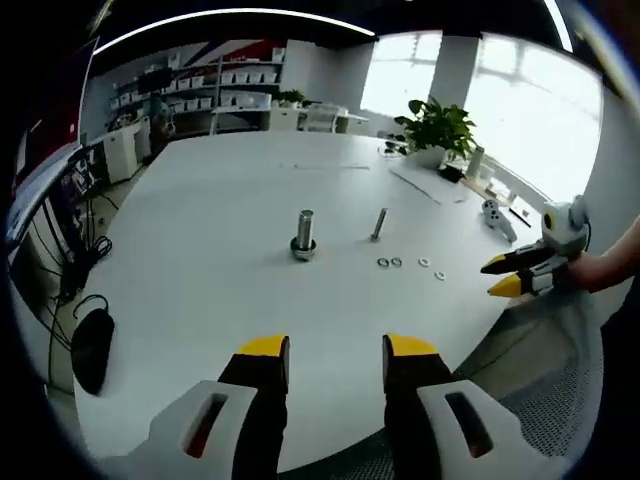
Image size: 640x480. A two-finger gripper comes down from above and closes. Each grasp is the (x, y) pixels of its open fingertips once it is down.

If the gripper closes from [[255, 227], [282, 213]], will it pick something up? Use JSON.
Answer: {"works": false, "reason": "misses"}

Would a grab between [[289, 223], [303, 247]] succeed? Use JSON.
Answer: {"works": true}

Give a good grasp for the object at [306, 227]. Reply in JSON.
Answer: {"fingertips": [[283, 237], [324, 230]]}

